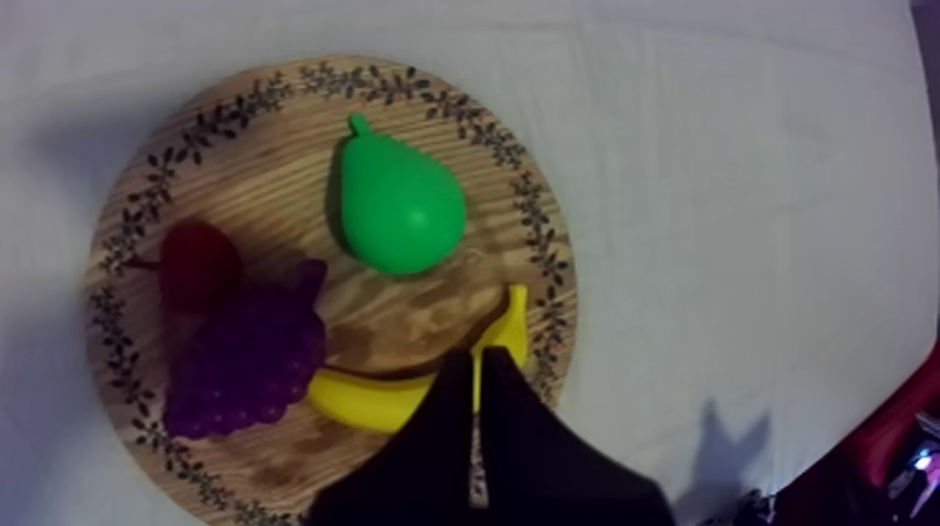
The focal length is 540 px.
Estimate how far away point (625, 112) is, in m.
0.41
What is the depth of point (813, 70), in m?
0.53
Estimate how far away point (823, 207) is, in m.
0.53
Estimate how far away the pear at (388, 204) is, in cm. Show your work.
Real span ≈ 7.7 cm
Opposite edges: (341, 175), (456, 245)
Apparent span = sqrt((456 - 341)^2 + (245 - 175)^2) = 135 px
Distance from the camera = focal length * real span / apparent span = 540 * 7.7 / 135 = 30.8 cm
